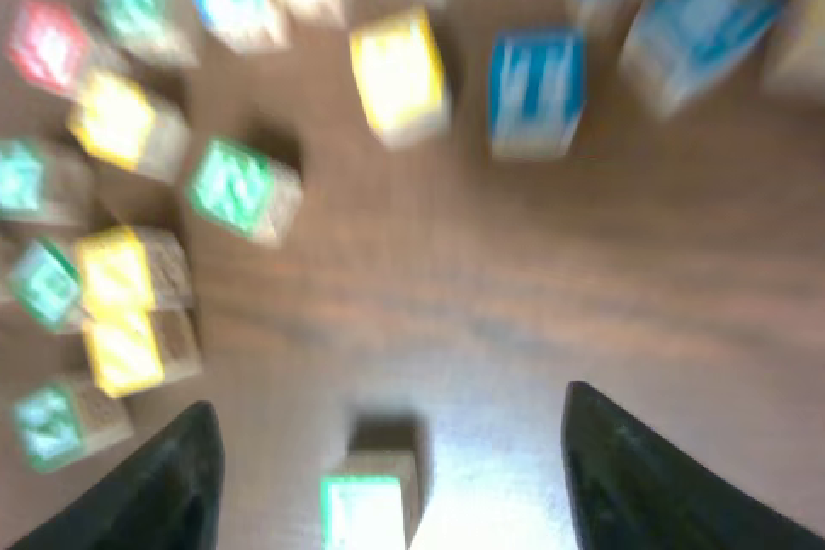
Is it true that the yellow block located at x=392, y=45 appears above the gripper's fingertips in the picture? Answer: Yes.
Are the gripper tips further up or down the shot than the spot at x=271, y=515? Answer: Up.
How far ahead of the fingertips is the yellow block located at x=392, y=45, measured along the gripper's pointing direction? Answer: About 151 millimeters.
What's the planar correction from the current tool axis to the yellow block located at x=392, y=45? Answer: 5 millimeters to the right; 52 millimeters up.
